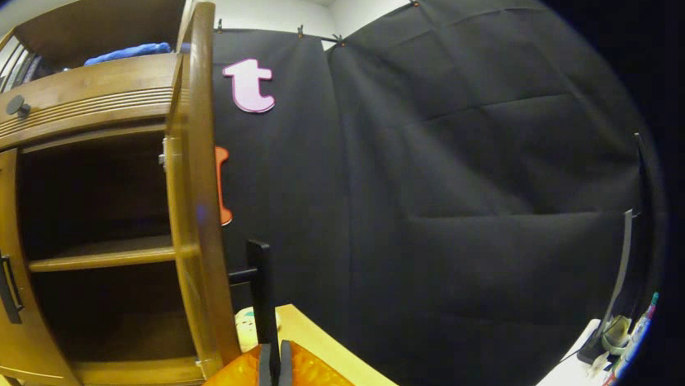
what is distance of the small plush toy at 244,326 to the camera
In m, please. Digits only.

0.658

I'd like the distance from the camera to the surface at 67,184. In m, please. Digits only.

0.459

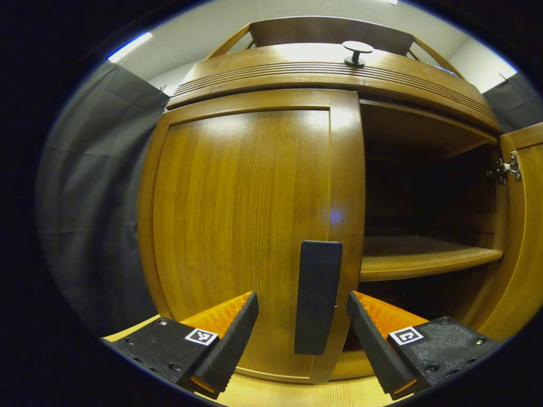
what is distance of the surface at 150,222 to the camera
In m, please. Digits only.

0.194

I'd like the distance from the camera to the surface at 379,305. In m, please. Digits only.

0.095

